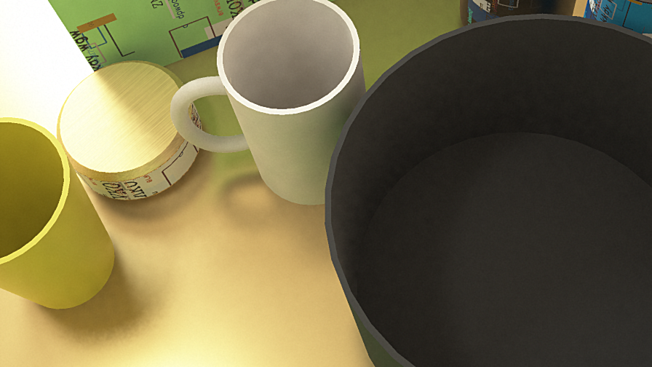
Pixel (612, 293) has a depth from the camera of 47.8 cm.
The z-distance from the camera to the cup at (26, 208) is 51.5 cm.
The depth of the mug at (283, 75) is 52.1 cm.
